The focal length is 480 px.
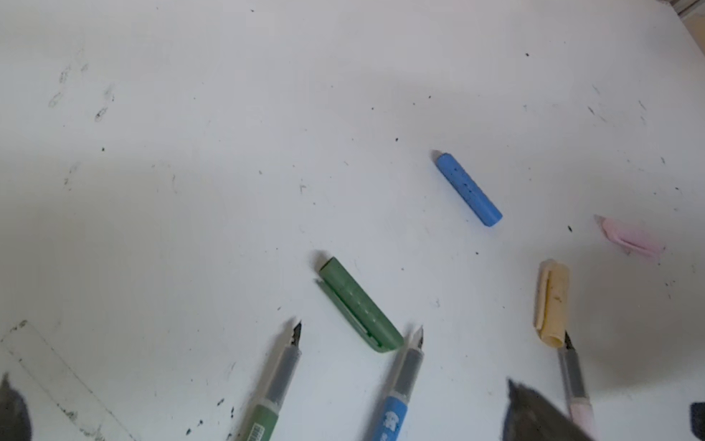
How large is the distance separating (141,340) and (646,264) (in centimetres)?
41.1

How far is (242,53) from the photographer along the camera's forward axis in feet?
1.034

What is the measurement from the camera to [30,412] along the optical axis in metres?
0.191

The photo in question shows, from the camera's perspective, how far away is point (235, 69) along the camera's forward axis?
1.009 ft

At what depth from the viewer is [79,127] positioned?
0.238 meters

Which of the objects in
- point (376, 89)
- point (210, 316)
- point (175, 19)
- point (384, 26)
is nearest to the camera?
point (210, 316)

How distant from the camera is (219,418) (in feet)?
0.760

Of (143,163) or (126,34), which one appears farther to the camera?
(126,34)

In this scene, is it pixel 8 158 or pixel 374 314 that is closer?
pixel 8 158

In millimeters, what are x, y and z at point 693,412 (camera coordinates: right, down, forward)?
(164, 85, 289)

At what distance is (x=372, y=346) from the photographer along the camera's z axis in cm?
28.7

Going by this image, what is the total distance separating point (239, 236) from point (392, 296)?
0.100 m

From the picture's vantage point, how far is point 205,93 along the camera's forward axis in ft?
0.945

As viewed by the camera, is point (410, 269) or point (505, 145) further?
point (505, 145)

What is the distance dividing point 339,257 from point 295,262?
0.097ft

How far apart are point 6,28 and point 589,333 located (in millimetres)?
423

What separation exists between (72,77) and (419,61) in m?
0.279

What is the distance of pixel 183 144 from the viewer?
268mm

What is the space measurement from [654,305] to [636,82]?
27.6cm

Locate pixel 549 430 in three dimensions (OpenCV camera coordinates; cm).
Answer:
(3.1, 3.2, 9.3)

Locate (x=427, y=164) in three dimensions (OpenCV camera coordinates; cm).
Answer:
(5.2, -4.1, 36.8)

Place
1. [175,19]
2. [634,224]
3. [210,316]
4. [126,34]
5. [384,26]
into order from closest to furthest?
[210,316] → [126,34] → [175,19] → [384,26] → [634,224]

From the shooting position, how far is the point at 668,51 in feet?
2.231
